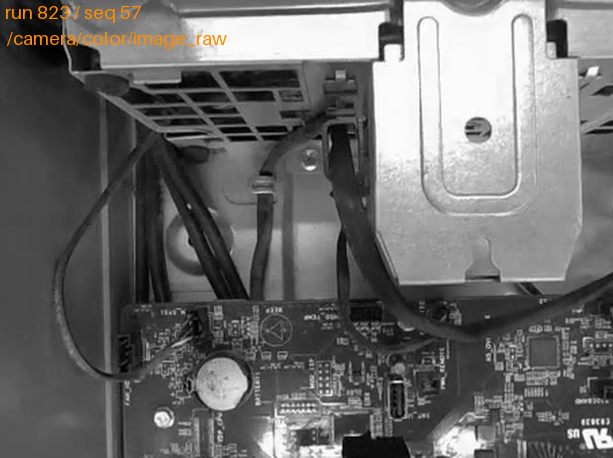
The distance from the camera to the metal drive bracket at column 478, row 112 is 12.4 cm.
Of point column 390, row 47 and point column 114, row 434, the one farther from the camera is point column 114, row 434.
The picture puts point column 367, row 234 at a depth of 13.3 cm.
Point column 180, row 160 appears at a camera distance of 22.6 cm.
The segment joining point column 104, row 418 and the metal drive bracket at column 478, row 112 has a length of 17.0 cm.
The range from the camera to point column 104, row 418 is 20.1 cm.
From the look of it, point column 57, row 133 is 17.8 cm from the camera.
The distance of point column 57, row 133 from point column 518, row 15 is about 14.1 cm.
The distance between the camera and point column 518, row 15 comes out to 12.5 cm.
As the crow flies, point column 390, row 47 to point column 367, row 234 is 4.5 cm.
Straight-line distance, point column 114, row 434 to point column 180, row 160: 11.1 cm.
